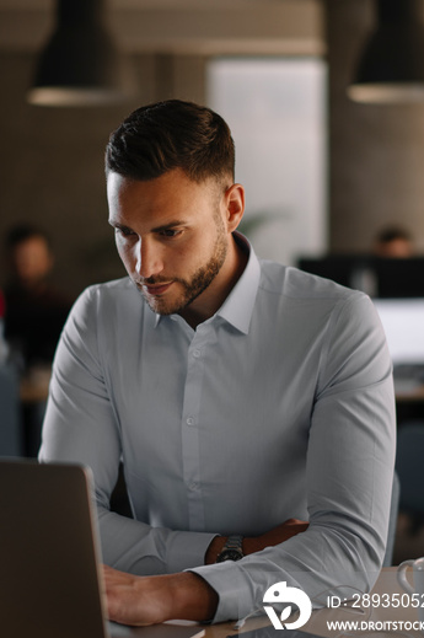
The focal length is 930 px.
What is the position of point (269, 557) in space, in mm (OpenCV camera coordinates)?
(76, 315, 1250)

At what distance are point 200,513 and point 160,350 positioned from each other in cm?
28

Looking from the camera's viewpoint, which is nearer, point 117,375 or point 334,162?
point 117,375

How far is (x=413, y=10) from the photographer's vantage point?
4.69 metres

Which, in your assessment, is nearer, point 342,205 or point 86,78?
point 86,78

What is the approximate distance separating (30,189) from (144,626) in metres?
8.22

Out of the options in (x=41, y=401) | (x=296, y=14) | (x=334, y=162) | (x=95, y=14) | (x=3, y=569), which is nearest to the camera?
(x=3, y=569)

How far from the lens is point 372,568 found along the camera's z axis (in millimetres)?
1335

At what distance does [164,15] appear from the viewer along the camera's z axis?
819 centimetres

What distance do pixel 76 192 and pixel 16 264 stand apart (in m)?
3.49

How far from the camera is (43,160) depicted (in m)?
9.02

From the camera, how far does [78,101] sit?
495 centimetres

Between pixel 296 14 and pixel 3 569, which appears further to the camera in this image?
pixel 296 14

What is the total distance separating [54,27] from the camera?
4869 mm

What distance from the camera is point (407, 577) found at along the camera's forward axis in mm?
1267

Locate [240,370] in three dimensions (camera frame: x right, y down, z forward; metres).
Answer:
(0.05, 0.08, 1.55)

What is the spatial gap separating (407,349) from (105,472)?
9.61 ft

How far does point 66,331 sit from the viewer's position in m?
1.68

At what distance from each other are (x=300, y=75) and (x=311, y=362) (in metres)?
8.29

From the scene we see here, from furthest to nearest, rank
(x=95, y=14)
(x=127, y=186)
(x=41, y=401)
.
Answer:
(x=95, y=14)
(x=41, y=401)
(x=127, y=186)

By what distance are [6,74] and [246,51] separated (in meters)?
2.37

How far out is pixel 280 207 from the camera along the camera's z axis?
937 centimetres

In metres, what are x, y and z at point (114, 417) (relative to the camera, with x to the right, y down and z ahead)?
(-0.17, 0.17, 1.61)
